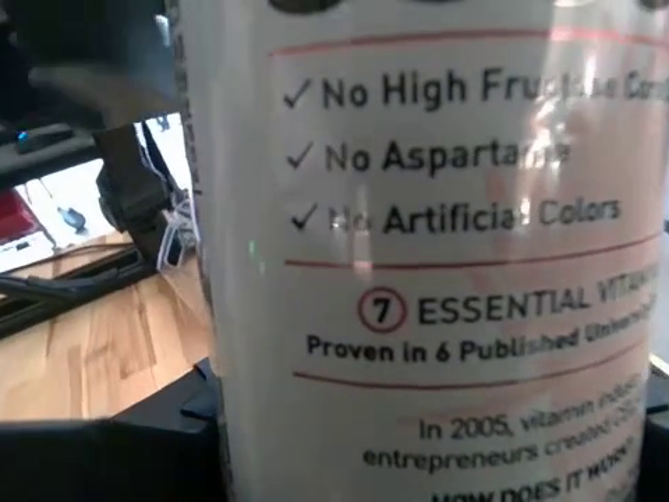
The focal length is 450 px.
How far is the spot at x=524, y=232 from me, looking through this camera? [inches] 1.7 inches
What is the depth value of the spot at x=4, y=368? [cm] 60.3 centimeters
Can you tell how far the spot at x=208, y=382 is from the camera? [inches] 2.8 inches
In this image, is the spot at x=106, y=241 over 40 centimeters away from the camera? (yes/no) Yes
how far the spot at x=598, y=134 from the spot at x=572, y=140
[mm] 3 millimeters
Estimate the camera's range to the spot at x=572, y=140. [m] 0.042 meters
